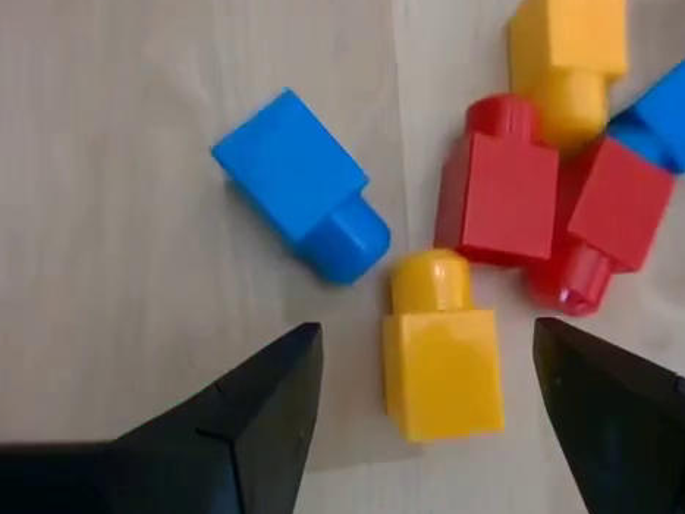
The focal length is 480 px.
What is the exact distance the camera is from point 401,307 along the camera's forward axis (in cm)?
14.9

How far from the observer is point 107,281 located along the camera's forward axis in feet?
0.532

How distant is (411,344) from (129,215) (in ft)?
0.340

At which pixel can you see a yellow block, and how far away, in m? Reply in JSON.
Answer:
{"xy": [442, 353], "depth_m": 0.140}

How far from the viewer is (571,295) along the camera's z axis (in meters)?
0.154

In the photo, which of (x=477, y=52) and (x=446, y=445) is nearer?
(x=446, y=445)

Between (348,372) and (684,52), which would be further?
(684,52)

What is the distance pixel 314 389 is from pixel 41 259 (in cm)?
11.5

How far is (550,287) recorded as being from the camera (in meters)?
0.157

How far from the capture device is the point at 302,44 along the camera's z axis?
7.10 inches

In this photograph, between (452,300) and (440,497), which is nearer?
(452,300)

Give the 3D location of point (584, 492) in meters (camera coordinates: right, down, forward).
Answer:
(0.042, 0.041, 0.078)

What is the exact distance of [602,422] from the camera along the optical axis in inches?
2.80

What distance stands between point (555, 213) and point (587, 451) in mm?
105

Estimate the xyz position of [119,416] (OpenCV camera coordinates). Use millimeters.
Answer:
(-71, 51, 157)

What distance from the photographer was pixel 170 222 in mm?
167

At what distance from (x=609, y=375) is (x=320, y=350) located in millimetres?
55

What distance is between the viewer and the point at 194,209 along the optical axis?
0.168 m
